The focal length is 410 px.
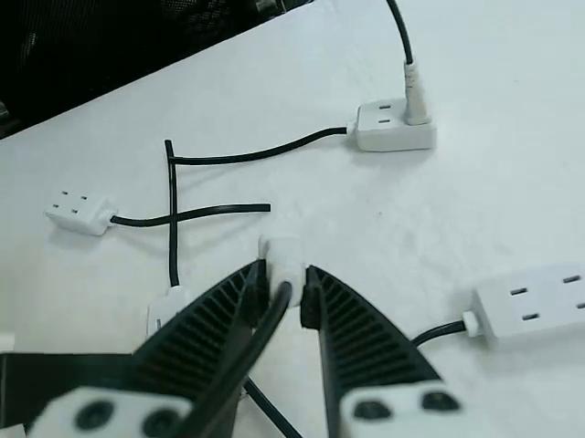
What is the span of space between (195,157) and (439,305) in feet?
0.671

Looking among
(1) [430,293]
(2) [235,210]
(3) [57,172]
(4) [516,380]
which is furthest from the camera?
(3) [57,172]

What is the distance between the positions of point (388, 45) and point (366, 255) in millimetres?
181

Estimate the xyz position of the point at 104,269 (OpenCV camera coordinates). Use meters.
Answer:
(-0.133, 0.034, 0.281)

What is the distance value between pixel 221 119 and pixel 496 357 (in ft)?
0.825

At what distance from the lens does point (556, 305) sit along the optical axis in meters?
0.181

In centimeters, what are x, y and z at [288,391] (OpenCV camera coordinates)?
(-0.6, 8.7, 21.0)

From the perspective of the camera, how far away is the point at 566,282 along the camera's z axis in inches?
7.42

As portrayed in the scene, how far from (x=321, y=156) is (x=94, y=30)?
1.278ft

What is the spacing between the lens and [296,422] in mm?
201

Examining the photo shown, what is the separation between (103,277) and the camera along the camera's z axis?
278mm

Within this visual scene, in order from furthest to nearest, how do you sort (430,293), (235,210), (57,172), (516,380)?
1. (57,172)
2. (235,210)
3. (430,293)
4. (516,380)

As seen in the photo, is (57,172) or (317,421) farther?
(57,172)

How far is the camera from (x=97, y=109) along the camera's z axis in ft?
1.256

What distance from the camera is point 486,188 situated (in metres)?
0.237

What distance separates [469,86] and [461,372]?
187 mm

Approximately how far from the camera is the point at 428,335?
0.657ft

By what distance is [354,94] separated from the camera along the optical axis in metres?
0.304

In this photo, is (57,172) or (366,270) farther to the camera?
(57,172)

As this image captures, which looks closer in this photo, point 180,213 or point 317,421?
point 317,421

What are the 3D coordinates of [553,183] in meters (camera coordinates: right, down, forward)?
(0.140, -0.020, 0.228)

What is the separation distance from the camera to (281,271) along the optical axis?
128mm

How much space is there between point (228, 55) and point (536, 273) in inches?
11.95
